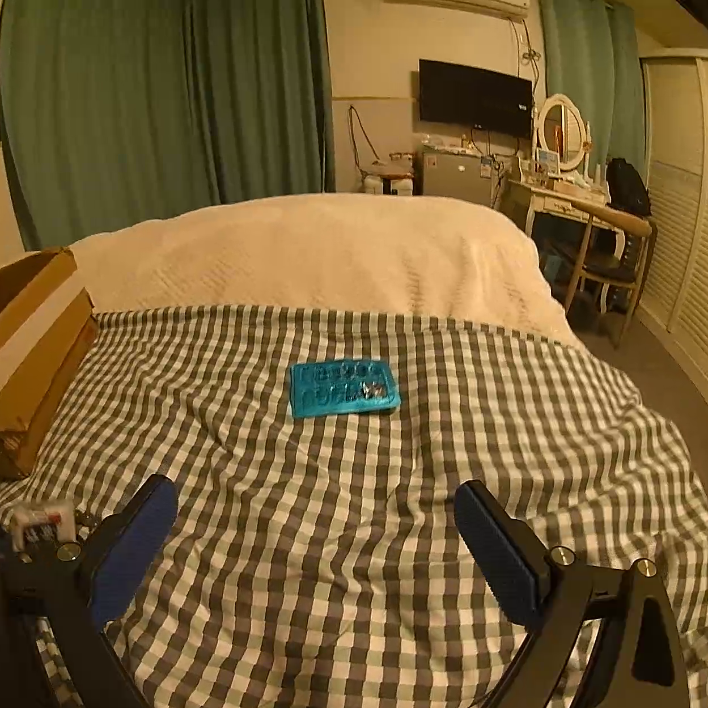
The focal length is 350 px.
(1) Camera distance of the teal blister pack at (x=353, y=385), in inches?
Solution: 12.5 inches
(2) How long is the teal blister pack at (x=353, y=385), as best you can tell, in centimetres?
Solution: 9.7 centimetres
